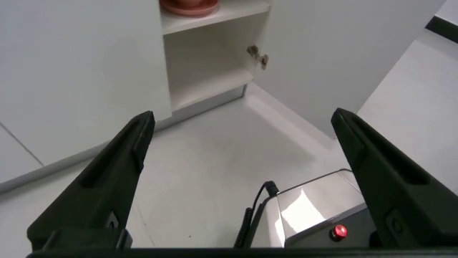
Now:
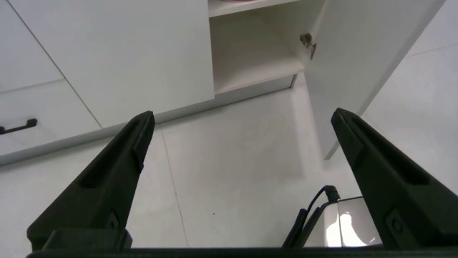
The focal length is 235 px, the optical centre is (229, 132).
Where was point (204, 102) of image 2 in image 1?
[160, 121]
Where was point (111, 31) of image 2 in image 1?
[54, 56]
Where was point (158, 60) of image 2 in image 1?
[111, 83]
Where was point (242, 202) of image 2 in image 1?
[218, 218]
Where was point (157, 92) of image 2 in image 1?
[111, 117]
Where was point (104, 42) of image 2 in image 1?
[46, 68]
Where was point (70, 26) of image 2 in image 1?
out of view
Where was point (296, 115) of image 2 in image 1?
[252, 122]
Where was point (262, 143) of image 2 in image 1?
[226, 155]
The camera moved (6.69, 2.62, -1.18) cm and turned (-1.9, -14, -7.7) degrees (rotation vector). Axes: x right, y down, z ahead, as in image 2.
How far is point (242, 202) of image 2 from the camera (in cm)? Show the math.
In image 1: (218, 218)
Lens distortion: small
With the camera's turn undone = (218, 218) rotated by (1.9, 14, 7.7) degrees = (265, 212)
Shift in x = 265 - 242 = 23 px
Pixels from centre = 265 - 229 = 36 px
Depth = (focal length * move right - pixels from centre * move ahead) / shift = (235 * 6.69 - 36 * (-1.18)) / 23 = (1572.15 - (-42.48)) / 23 = 1614.63 / 23 = 70.2 cm
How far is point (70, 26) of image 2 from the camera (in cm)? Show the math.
In image 1: out of view, so can't triangulate
Depth ≈ 49.3 cm
